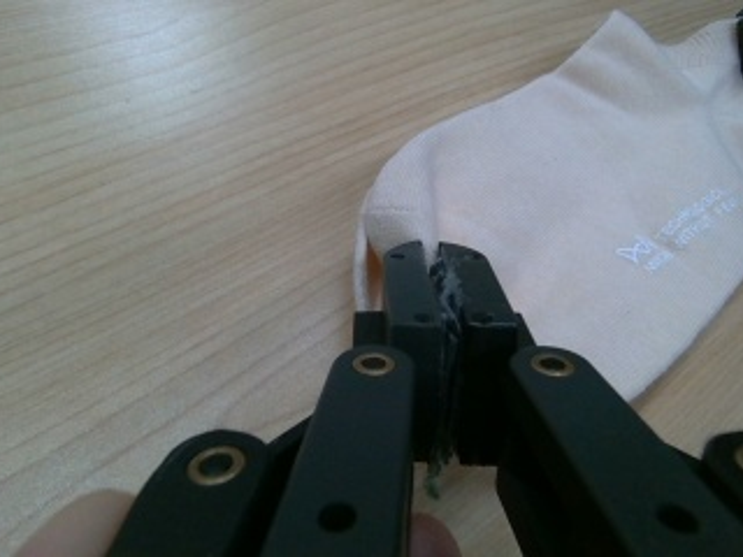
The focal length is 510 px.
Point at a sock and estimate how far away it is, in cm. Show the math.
Pixel: (625, 179)
Opposite edges: (489, 106), (704, 321)
Size in pixels = √((704 − 489)² + (321 − 106)²) = 304 px
True size ≈ 8.3 cm
Depth = focal length × true size / size in pixels = 510 × 8.3 / 304 = 13.9 cm
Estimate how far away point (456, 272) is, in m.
0.10
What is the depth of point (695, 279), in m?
0.13
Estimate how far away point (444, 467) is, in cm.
9.4
